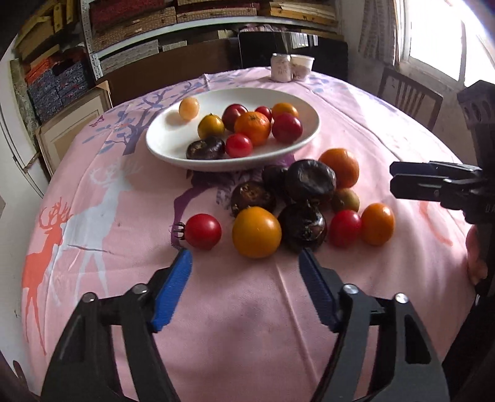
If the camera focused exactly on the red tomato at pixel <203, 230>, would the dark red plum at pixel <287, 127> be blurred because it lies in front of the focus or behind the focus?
behind the focus
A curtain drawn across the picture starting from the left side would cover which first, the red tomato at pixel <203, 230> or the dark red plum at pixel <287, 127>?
the red tomato
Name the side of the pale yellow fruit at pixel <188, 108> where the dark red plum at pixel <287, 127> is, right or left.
right
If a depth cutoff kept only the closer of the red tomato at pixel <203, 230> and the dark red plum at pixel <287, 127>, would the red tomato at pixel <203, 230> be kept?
yes
